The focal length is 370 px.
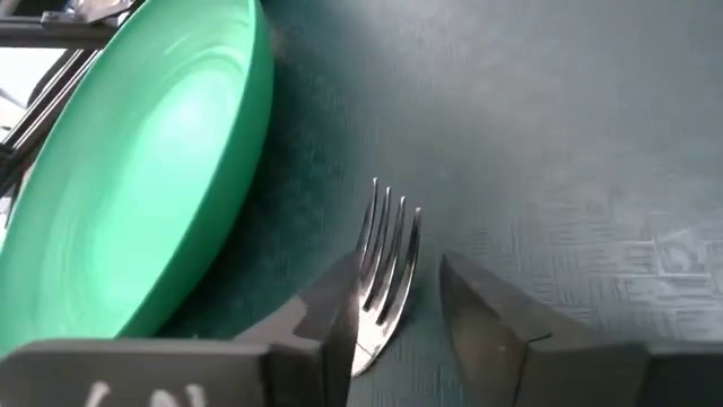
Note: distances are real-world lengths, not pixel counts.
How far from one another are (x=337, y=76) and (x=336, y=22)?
0.039 m

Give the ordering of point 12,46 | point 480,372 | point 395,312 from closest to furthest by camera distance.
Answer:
point 480,372 → point 395,312 → point 12,46

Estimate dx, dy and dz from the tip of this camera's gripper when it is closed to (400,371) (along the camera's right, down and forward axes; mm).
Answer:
(2, 36, 11)

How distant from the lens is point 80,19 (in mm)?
393

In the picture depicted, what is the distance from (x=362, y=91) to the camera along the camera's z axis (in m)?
0.172

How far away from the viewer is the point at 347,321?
0.277 feet

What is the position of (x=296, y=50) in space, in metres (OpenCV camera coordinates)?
(-0.039, -0.090, 0.211)

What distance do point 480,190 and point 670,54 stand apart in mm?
67

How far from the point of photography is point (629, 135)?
4.19 inches

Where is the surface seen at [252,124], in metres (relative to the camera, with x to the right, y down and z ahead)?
(-0.049, -0.035, 0.161)

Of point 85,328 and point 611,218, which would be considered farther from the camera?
point 85,328

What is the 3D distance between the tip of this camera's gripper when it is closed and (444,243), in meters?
0.025

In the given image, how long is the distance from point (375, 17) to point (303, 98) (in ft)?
0.180

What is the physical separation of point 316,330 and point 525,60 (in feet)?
0.400

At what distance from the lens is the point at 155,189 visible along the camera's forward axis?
0.241 meters

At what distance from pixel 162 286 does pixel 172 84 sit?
18.9cm

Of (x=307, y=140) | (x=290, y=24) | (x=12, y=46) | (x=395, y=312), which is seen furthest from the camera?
(x=12, y=46)

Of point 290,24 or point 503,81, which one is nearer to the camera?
point 503,81

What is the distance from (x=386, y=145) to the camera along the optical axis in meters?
0.153

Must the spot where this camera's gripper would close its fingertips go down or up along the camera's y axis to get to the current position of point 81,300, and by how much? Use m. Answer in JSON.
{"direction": "down", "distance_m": 0.043}

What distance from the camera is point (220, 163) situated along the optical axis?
0.145 metres

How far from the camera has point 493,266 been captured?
11.5cm

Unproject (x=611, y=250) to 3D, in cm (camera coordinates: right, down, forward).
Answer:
(6.8, 1.2, 9.9)

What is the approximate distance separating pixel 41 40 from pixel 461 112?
0.478 meters

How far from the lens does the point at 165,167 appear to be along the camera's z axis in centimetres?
24.3

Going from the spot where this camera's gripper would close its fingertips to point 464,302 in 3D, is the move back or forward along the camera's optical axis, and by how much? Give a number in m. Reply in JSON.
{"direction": "back", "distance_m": 0.025}

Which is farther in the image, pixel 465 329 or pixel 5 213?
pixel 5 213
